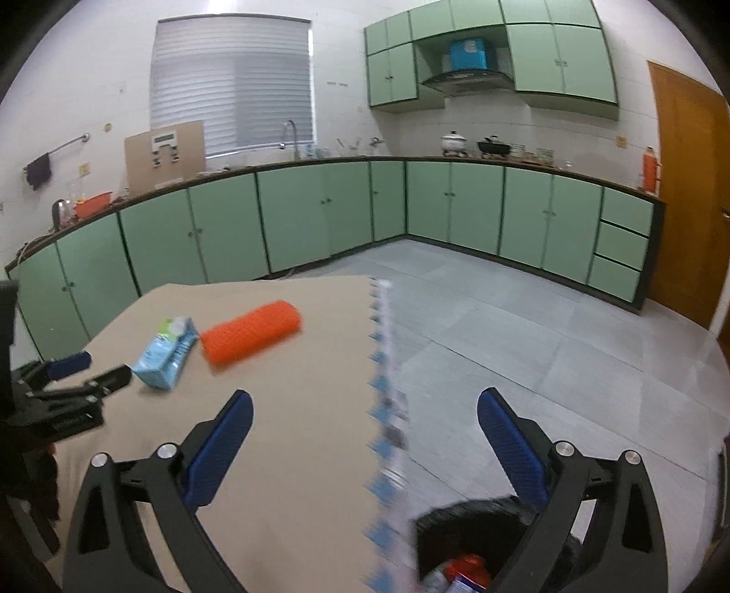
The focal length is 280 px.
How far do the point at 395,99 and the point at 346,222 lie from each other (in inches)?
54.26

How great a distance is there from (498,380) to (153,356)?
1006mm

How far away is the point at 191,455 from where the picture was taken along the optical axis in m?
0.063

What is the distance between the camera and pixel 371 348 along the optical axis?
0.309 m

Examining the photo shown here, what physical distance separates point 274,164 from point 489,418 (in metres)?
1.810

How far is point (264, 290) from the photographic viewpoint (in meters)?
0.472

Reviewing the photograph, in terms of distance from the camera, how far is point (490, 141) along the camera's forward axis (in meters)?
1.675

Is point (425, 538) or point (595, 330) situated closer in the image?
point (425, 538)

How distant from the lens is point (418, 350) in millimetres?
1111

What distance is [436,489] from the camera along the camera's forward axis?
1.947ft

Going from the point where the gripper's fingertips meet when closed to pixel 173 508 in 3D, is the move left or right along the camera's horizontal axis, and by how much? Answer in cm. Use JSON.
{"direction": "left", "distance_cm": 4.6}

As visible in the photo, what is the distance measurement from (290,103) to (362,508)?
8.470 ft

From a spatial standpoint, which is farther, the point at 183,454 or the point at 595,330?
the point at 595,330

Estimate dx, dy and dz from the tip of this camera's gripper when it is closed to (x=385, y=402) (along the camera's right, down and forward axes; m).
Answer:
(0.016, 0.045, 0.111)

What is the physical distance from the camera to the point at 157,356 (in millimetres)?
265

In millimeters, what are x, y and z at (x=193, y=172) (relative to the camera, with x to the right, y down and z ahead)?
(-1072, -860, 1347)

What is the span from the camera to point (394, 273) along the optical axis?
1.818 metres

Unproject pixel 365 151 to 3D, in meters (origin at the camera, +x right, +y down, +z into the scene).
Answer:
(-0.004, -1.583, 2.473)

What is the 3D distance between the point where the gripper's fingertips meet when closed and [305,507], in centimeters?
11.1

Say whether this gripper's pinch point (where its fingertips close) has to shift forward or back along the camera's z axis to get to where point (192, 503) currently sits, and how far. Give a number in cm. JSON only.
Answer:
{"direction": "back", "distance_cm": 7.8}

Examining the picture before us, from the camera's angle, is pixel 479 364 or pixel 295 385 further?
pixel 479 364

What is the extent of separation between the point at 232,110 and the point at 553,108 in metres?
2.514

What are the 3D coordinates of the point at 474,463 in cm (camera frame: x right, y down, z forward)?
(29.8, 41.7, 64.4)

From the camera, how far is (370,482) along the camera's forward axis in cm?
17.2

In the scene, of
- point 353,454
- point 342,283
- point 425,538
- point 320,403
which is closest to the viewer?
point 353,454

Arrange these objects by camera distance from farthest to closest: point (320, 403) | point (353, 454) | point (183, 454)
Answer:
point (320, 403)
point (353, 454)
point (183, 454)

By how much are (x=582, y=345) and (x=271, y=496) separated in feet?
4.533
